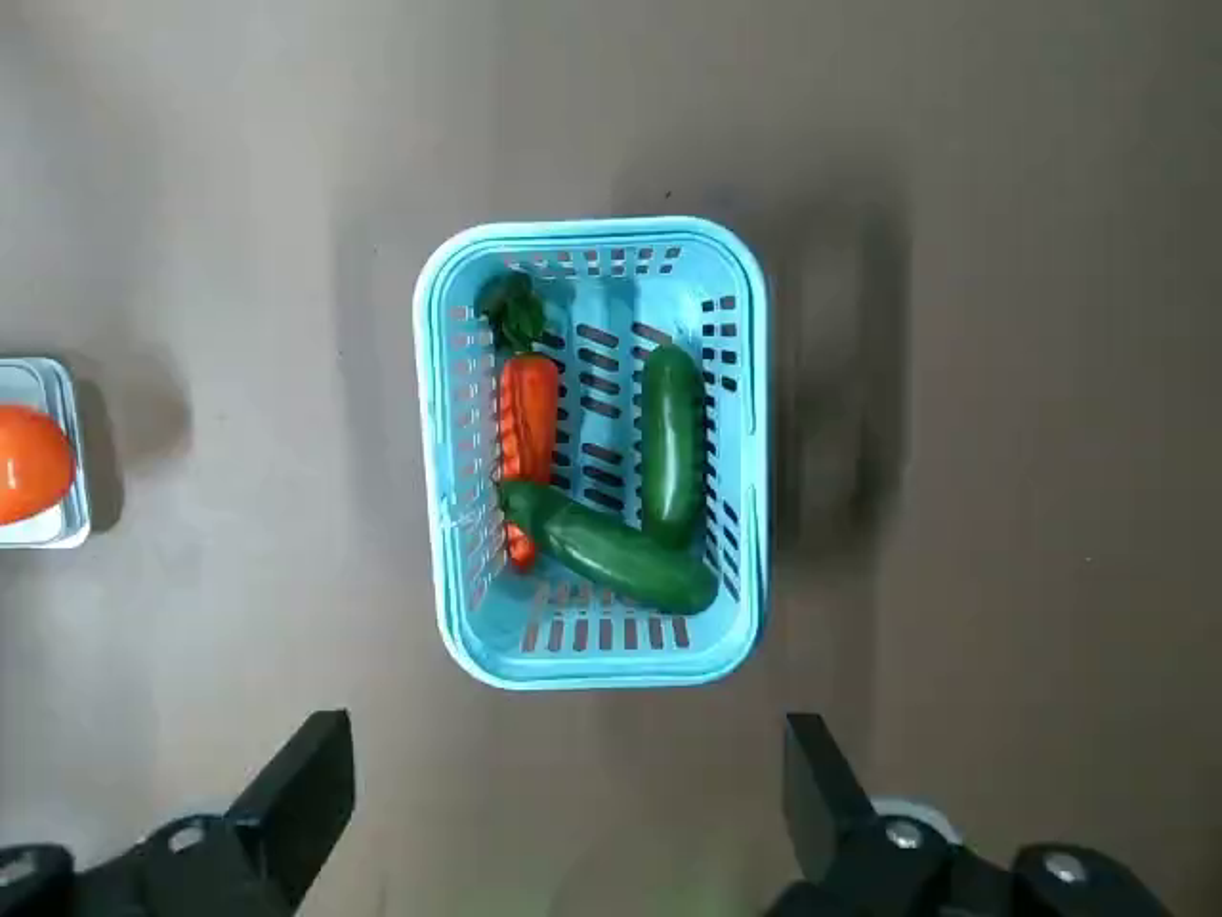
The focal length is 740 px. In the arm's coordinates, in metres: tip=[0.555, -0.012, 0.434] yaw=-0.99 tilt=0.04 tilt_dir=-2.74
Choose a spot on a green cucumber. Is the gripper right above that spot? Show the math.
Green cucumber: pixel (587, 539)
Going straight down, the gripper lands at: (608, 446)
Offset right in the image ~ -0.014 m
Offset up in the image ~ -0.054 m
Image right, in the arm's axes = (cos(yaw), sin(yaw)) = (cos(-0.99), sin(-0.99)) = (0.549, -0.836)
Image up, in the arm's axes = (-sin(yaw), cos(yaw)) = (0.836, 0.549)
Move = offset right * image right + offset up * image up = -0.014 * (0.549, -0.836) + (-0.054) * (0.836, 0.549) = (-0.053, -0.018) m
Target = tip + move = (0.555, -0.012) + (-0.053, -0.018) = (0.502, -0.030) m
Distance to move = sqrt((-0.053)**2 + (-0.018)**2) = 0.056 m
Lined up (within 0.02 m)? 0.056 >= 0.02, so no
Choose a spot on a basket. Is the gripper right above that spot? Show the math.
Basket: pixel (625, 285)
Going straight down, the gripper lands at: (608, 446)
Offset right in the image ~ 0.014 m
Offset up in the image ~ 0.123 m
Image right, in the arm's axes = (cos(yaw), sin(yaw)) = (cos(-0.99), sin(-0.99)) = (0.549, -0.836)
Image up, in the arm's axes = (-sin(yaw), cos(yaw)) = (0.836, 0.549)
Move = offset right * image right + offset up * image up = 0.014 * (0.549, -0.836) + 0.123 * (0.836, 0.549) = (0.111, 0.056) m
Target = tip + move = (0.555, -0.012) + (0.111, 0.056) = (0.666, 0.044) m
Distance to move = sqrt(0.111**2 + 0.056**2) = 0.124 m
Lined up (within 0.02 m)? 0.124 >= 0.02, so no
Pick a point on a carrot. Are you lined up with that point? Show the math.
Carrot: pixel (527, 392)
Going straight down, the gripper lands at: (608, 446)
Offset right in the image ~ -0.057 m
Offset up in the image ~ 0.045 m
Image right, in the arm's axes = (cos(yaw), sin(yaw)) = (cos(-0.99), sin(-0.99)) = (0.549, -0.836)
Image up, in the arm's axes = (-sin(yaw), cos(yaw)) = (0.836, 0.549)
Move = offset right * image right + offset up * image up = -0.057 * (0.549, -0.836) + 0.045 * (0.836, 0.549) = (0.006, 0.072) m
Target = tip + move = (0.555, -0.012) + (0.006, 0.072) = (0.561, 0.060) m
Distance to move = sqrt(0.006**2 + 0.072**2) = 0.072 m
Lined up (within 0.02 m)? 0.072 >= 0.02, so no
